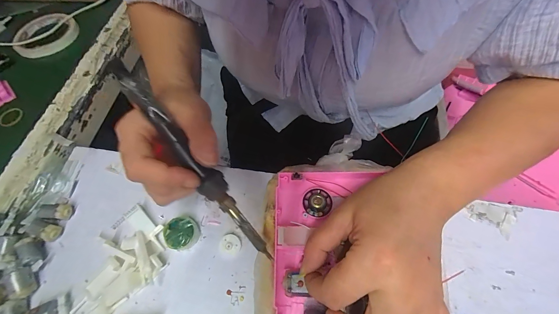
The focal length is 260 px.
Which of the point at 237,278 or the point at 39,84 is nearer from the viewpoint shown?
the point at 237,278

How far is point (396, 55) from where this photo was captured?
224 mm

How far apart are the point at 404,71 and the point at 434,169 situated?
9.8cm

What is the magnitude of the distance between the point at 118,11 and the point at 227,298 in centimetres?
48.6

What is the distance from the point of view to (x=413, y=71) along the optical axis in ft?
0.785

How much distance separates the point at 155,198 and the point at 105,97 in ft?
0.891

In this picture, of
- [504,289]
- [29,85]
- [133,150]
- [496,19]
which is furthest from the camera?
[29,85]

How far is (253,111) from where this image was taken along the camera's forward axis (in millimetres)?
394

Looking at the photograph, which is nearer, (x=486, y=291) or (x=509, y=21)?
(x=509, y=21)

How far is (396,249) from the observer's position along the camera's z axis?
15.6 cm

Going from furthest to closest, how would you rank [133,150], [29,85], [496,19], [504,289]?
[29,85] → [504,289] → [496,19] → [133,150]

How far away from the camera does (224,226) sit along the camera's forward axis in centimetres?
28.4

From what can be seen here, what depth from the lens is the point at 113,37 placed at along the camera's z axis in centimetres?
41.8

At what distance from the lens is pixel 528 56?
8.35 inches

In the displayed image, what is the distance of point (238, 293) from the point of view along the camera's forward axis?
0.255 metres

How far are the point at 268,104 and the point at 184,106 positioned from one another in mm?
178

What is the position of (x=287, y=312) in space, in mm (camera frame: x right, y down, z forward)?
(7, 131, 218)

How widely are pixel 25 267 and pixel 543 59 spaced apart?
0.502 meters

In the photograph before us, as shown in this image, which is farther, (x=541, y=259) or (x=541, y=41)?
(x=541, y=259)

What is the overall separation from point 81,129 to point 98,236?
0.164 m

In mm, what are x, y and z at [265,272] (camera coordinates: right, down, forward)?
(-13, 103, 233)

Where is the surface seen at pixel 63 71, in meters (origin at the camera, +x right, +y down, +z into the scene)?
(-0.379, -0.150, 0.456)

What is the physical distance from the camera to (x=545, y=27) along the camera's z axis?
0.633 ft
